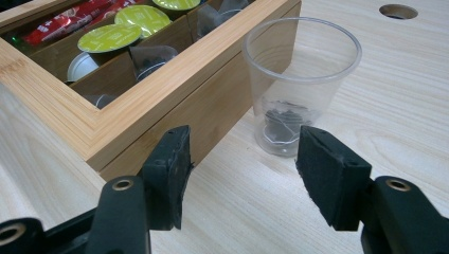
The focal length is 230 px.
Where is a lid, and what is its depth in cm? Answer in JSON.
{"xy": [111, 37], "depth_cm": 18.8}
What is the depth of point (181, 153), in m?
0.084
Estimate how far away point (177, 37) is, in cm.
21.9
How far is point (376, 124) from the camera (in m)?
0.215
